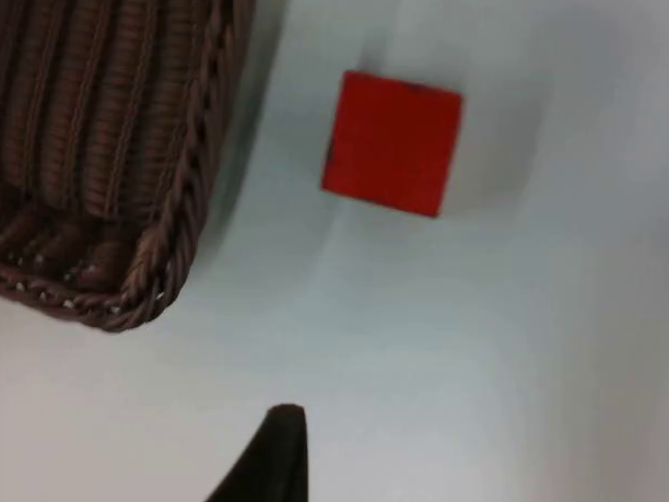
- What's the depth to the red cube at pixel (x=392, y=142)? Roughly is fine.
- 0.26 m
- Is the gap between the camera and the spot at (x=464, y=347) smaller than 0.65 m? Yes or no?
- Yes
